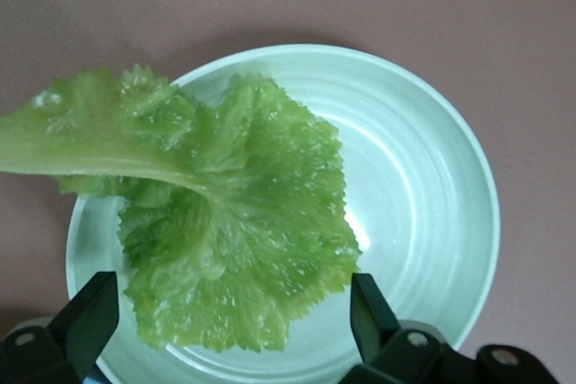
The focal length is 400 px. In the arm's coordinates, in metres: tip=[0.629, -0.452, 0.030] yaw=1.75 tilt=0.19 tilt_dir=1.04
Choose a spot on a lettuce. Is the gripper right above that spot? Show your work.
Lettuce: pixel (226, 223)
Going straight down, the gripper lands at: (232, 284)
Error right in the picture: about -0.002 m
Error up in the picture: about 0.029 m
Picture right, in the arm's axes = (cos(yaw), sin(yaw)) = (cos(1.75), sin(1.75)) = (-0.178, 0.984)
Picture up, in the arm's axes = (-sin(yaw), cos(yaw)) = (-0.984, -0.178)
Move = error right * picture right + error up * picture up = -0.002 * (-0.178, 0.984) + 0.029 * (-0.984, -0.178) = (-0.028, -0.007) m
Goal = tip + move = (0.629, -0.452) + (-0.028, -0.007) = (0.601, -0.459) m
Length of the move = sqrt((-0.028)^2 + (-0.007)^2) = 0.029 m
Lined up (within 0.02 m)? 0.029 >= 0.02, so no
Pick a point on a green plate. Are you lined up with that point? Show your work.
Green plate: pixel (429, 193)
Going straight down, the gripper lands at: (232, 284)
Error right in the picture: about 0.104 m
Error up in the picture: about 0.027 m
Picture right, in the arm's axes = (cos(yaw), sin(yaw)) = (cos(1.75), sin(1.75)) = (-0.178, 0.984)
Picture up, in the arm's axes = (-sin(yaw), cos(yaw)) = (-0.984, -0.178)
Move = error right * picture right + error up * picture up = 0.104 * (-0.178, 0.984) + 0.027 * (-0.984, -0.178) = (-0.045, 0.098) m
Goal = tip + move = (0.629, -0.452) + (-0.045, 0.098) = (0.584, -0.354) m
Length of the move = sqrt((-0.045)^2 + 0.098^2) = 0.108 m
Lined up (within 0.02 m)? 0.108 >= 0.02, so no
